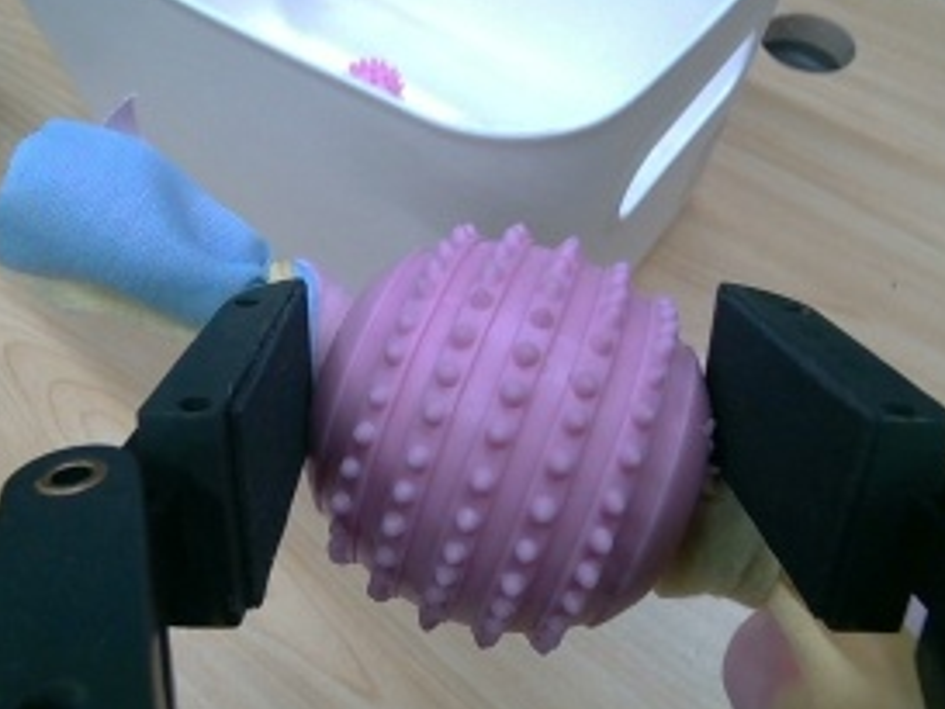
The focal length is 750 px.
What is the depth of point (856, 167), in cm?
35.4
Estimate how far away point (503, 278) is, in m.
0.097
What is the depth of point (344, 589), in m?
0.253
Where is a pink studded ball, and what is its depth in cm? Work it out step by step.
Location: (514, 406)
Edge pixels: (319, 373), (693, 498)
Size in the image = √((693 − 319)² + (498 − 373)²) = 394 px
Physical size ≈ 5.0 cm
Distance = focal length × physical size ÷ size in the image = 750 × 5.0 ÷ 394 = 9.5 cm
